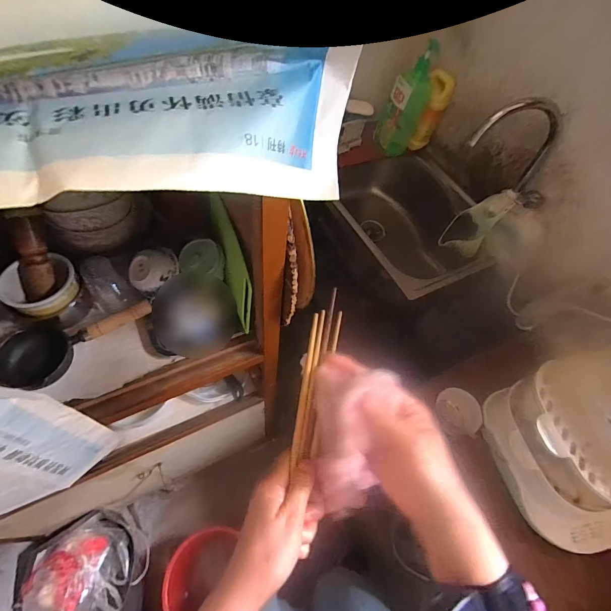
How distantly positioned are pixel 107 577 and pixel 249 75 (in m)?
1.211

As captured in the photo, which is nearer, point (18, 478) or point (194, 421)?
point (18, 478)

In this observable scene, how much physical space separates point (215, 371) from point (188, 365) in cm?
4.7

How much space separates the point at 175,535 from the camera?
1.230m

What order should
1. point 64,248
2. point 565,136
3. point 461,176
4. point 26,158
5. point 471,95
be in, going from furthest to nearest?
point 461,176 > point 471,95 > point 565,136 > point 64,248 > point 26,158

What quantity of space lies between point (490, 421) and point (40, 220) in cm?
85.6

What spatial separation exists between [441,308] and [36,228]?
1.293m

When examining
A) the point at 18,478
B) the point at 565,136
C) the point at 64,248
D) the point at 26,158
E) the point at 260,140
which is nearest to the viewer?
the point at 26,158

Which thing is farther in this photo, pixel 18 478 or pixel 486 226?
pixel 486 226

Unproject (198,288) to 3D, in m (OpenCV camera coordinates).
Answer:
(-0.189, -0.030, 0.624)

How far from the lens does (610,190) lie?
0.721 metres

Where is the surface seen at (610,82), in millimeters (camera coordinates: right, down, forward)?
(578, -421, 670)

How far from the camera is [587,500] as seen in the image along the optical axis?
54.0 centimetres

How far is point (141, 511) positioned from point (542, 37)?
1.716 m

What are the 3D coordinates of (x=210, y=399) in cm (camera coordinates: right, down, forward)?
(-22.2, 21.8, 82.5)

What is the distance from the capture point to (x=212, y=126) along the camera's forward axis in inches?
7.73

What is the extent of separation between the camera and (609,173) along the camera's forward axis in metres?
0.712

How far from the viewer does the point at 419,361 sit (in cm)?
157.3

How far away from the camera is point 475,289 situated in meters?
1.228

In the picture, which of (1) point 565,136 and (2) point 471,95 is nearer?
(1) point 565,136

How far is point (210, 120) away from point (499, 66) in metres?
0.943

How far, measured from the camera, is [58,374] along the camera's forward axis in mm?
549

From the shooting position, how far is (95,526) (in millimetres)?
995
